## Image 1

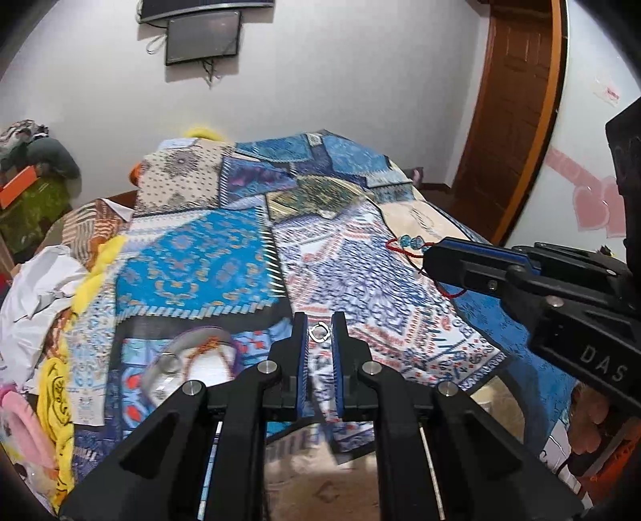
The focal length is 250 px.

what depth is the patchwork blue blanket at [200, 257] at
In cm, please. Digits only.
29.8
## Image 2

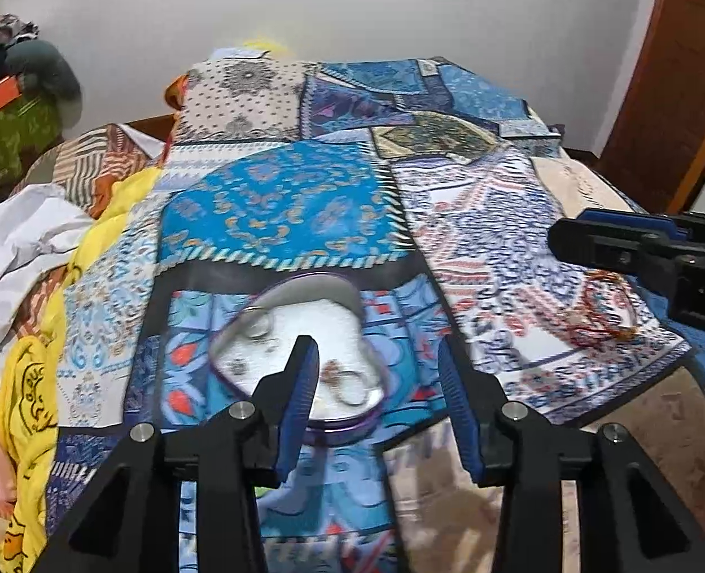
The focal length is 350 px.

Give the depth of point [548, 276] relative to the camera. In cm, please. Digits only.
22.0
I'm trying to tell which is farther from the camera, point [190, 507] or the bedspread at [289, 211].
bedspread at [289, 211]
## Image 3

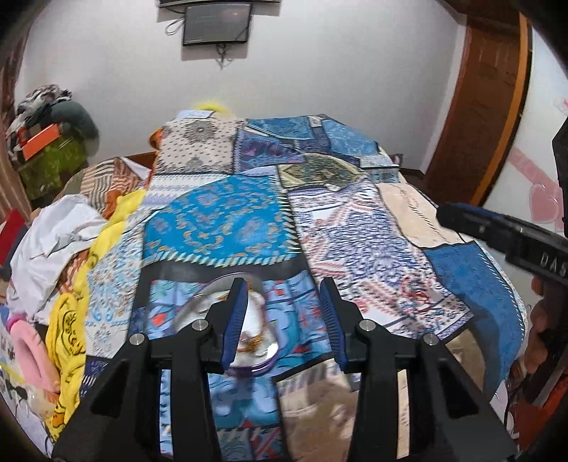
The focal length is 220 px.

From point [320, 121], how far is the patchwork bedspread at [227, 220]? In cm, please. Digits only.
68.6
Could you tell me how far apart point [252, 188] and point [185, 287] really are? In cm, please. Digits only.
24.5
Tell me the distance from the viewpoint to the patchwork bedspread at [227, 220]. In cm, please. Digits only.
31.4
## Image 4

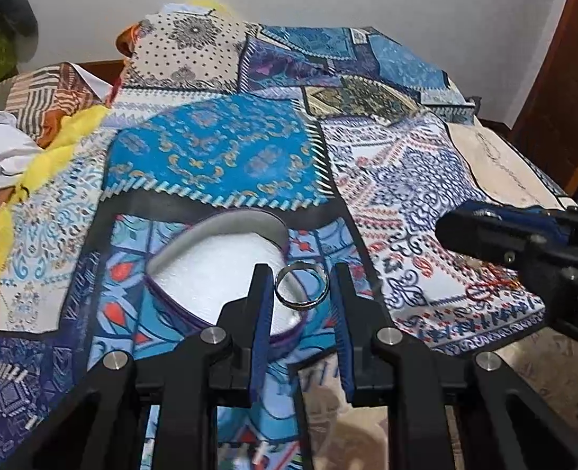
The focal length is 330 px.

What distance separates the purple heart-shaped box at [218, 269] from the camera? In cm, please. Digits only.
20.7
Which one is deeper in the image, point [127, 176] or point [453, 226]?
point [127, 176]
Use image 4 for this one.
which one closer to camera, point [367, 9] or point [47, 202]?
point [47, 202]
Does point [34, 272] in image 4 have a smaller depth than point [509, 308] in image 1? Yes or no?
no
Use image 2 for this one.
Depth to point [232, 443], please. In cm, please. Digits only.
6.9
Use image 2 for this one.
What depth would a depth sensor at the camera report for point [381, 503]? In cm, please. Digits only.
14.9
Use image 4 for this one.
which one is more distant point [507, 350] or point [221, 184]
point [221, 184]
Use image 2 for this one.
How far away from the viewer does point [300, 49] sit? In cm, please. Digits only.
118.3
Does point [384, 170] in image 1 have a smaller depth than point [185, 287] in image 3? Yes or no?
no
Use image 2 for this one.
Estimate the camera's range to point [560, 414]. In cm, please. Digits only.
14.5
